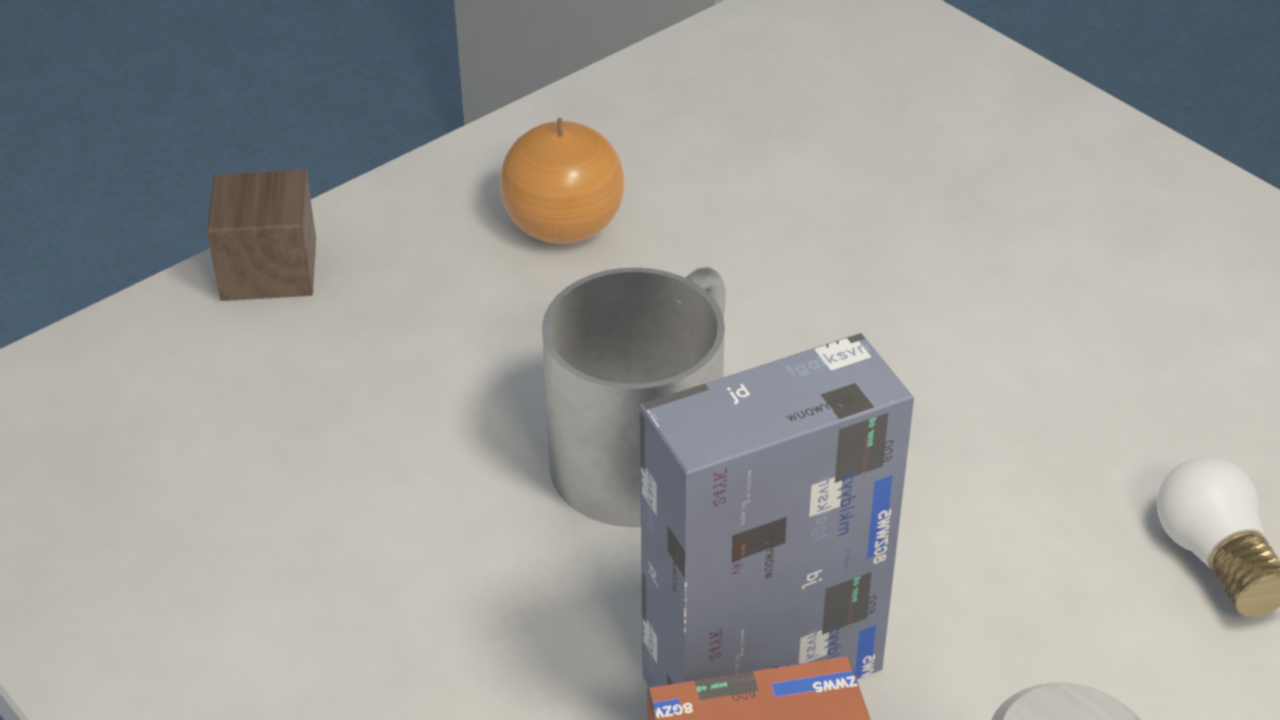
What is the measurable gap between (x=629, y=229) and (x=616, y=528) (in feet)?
0.681

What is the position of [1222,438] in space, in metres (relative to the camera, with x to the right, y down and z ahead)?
(0.265, 0.036, 0.916)

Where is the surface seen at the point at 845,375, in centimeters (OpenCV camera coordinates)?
(7.4, 0.6, 72.3)

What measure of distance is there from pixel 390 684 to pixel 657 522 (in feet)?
0.500

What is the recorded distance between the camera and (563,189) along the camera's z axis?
3.224ft

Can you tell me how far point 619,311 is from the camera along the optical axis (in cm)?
89.2

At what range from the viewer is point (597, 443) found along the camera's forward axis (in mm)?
848

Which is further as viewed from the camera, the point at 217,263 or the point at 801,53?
the point at 801,53

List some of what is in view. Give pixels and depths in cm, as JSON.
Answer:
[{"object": "mug", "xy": [628, 348], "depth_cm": 90.7}, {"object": "bulb", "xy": [1222, 529], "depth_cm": 83.1}]

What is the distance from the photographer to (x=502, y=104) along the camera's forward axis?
2.333 m

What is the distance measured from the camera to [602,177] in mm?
990

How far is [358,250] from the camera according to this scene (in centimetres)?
102.0

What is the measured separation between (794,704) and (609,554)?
167 mm

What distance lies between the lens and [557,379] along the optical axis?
842 mm

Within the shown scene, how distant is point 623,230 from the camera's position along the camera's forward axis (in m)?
1.031

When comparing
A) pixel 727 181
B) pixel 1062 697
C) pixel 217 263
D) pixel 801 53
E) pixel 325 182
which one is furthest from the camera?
pixel 325 182

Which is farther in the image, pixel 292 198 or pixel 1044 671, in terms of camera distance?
pixel 292 198

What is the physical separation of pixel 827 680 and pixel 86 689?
30.5 centimetres
